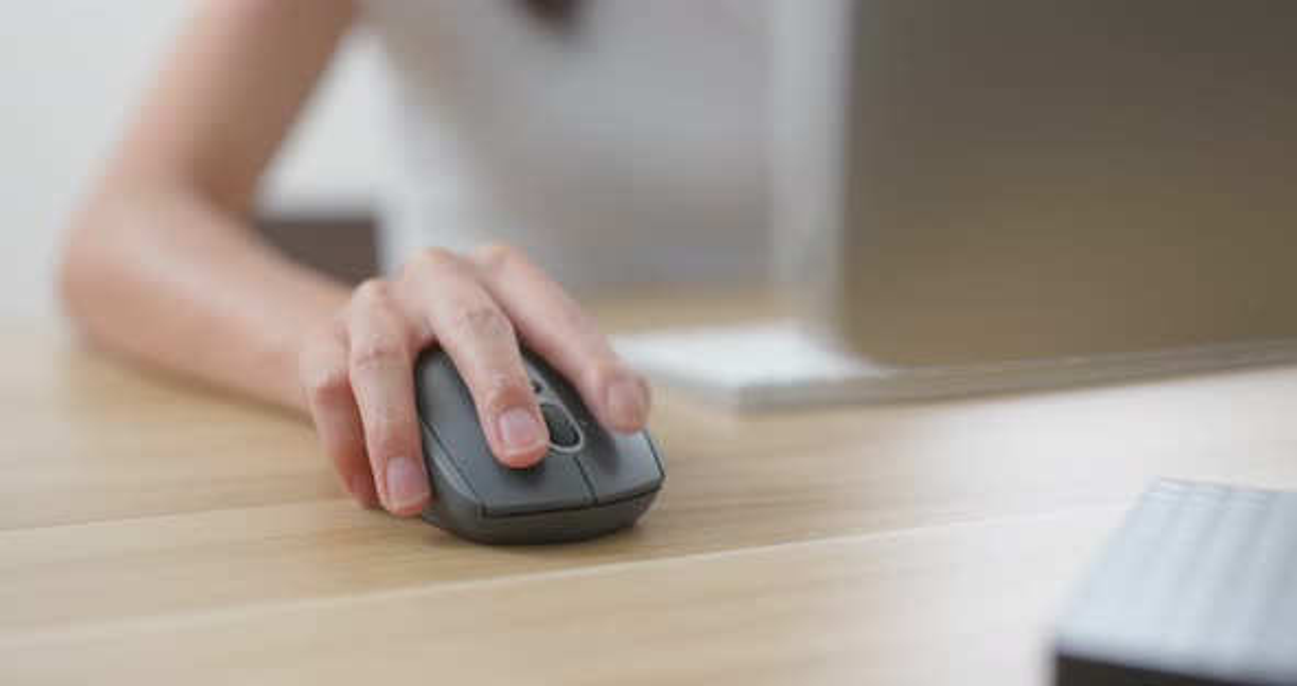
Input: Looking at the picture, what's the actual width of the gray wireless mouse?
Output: 2.1 in
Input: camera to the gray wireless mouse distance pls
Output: 25.0 in
